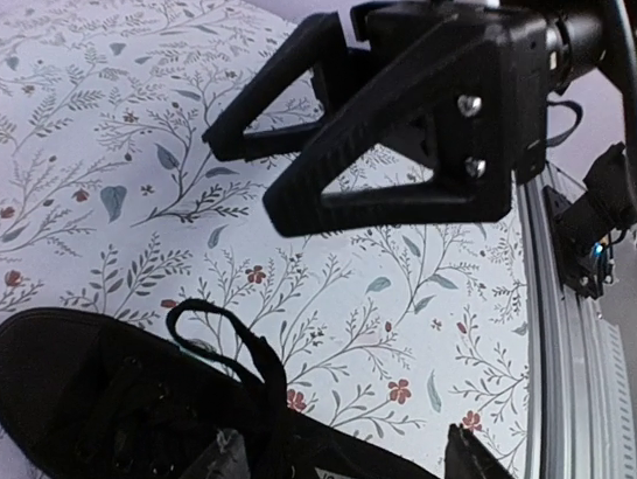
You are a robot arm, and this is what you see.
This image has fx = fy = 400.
If the camera turned toward the floral cloth located at (109, 212) and badly overshot, from which edge of the view would the floral cloth located at (109, 212) leave, left or right?
right
To get closer to the shoe located at (111, 407), which way should the gripper slide sideways in the camera's view, right or left?
left
